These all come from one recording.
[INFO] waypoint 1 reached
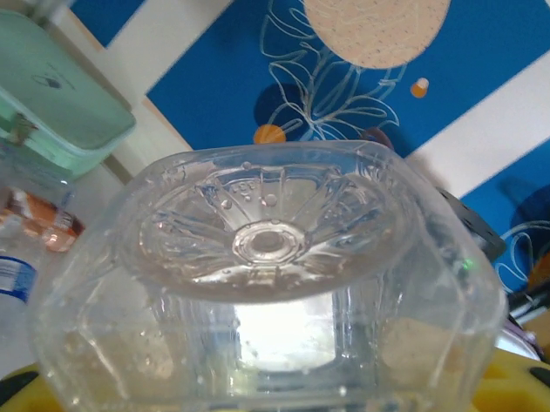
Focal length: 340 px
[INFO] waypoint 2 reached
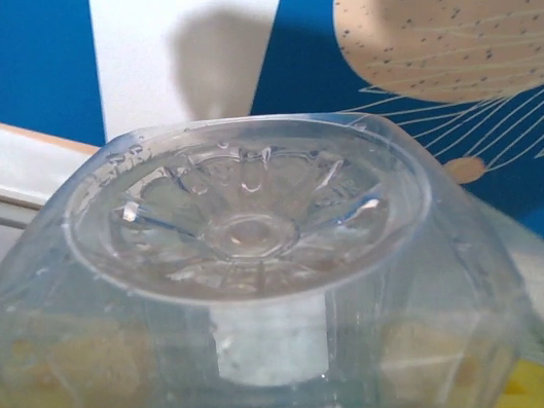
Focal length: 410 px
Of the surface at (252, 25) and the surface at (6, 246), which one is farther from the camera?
the surface at (6, 246)
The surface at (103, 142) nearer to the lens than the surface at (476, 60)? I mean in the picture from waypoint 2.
no
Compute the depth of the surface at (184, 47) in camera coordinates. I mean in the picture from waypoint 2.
28.4 cm
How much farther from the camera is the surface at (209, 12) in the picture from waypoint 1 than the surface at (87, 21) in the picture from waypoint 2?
33.9 cm
